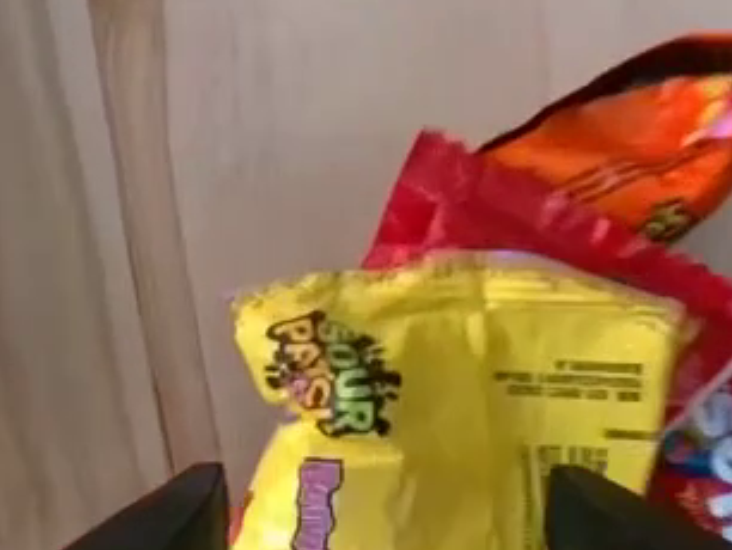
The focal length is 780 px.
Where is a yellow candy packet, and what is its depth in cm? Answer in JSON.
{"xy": [467, 374], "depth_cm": 12.8}
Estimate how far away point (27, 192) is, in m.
0.156
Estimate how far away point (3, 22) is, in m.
0.149
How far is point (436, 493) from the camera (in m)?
0.123
